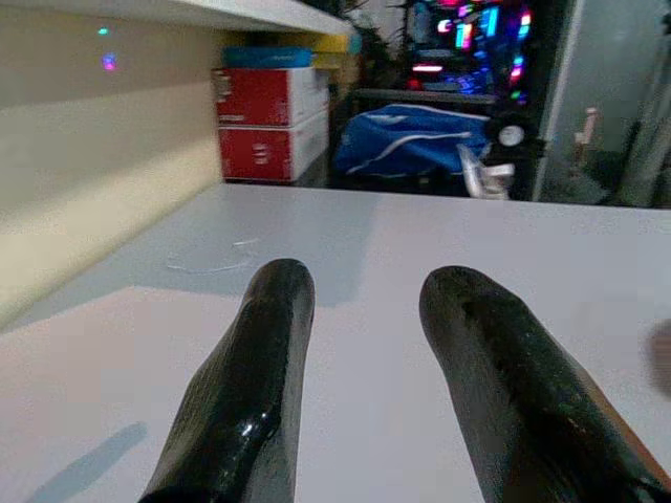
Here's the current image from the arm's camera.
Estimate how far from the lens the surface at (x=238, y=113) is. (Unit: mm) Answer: The surface at (x=238, y=113) sits about 807 mm away.
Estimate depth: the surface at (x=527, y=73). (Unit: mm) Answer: That's 1164 mm.
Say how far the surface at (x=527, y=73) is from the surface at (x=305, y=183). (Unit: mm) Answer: Roughly 756 mm in a straight line.
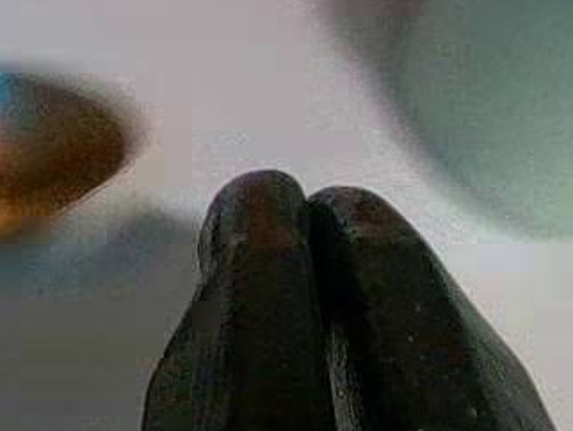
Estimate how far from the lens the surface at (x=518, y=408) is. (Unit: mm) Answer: The surface at (x=518, y=408) sits about 64 mm away.
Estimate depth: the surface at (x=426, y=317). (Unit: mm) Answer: That's 68 mm.
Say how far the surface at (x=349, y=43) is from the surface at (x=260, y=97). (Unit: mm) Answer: Roughly 34 mm in a straight line.
